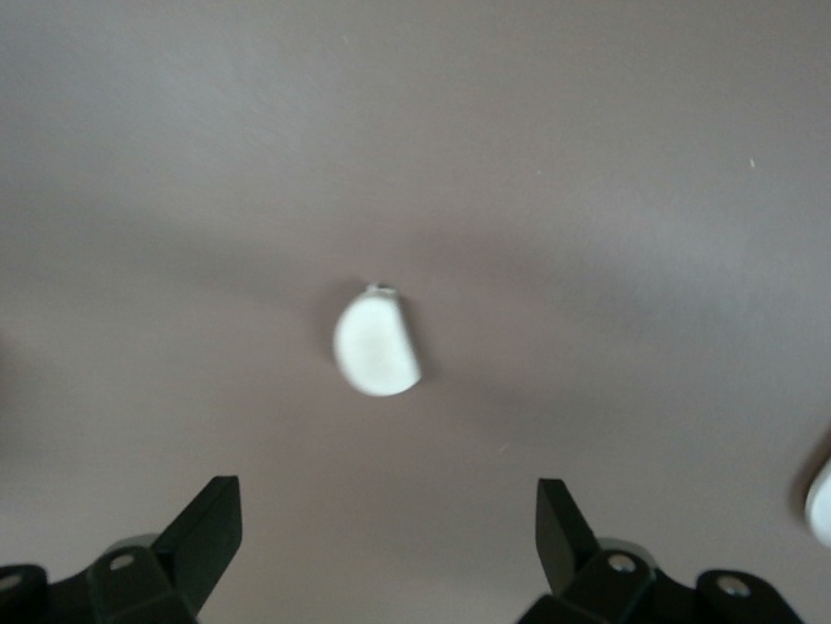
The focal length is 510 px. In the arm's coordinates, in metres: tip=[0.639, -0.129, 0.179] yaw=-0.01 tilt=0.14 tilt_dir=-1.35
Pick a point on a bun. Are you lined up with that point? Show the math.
Bun: at (377, 346)
Going straight down, the gripper lands at: (394, 362)
Error right in the image ≈ -0.010 m
Error up in the image ≈ 0.010 m
Image right, in the arm's axes = (cos(yaw), sin(yaw)) = (cos(-0.01), sin(-0.01)) = (1.000, -0.010)
Image up, in the arm's axes = (-sin(yaw), cos(yaw)) = (0.010, 1.000)
Move = error right * image right + error up * image up = -0.010 * (1.000, -0.010) + 0.010 * (0.010, 1.000) = (-0.010, 0.010) m
New position = tip + move = (0.639, -0.129) + (-0.010, 0.010) = (0.629, -0.119) m
Distance to move = sqrt((-0.010)^2 + 0.010^2) = 0.014 m
Lined up (within 0.02 m)? 0.014 < 0.02, so yes
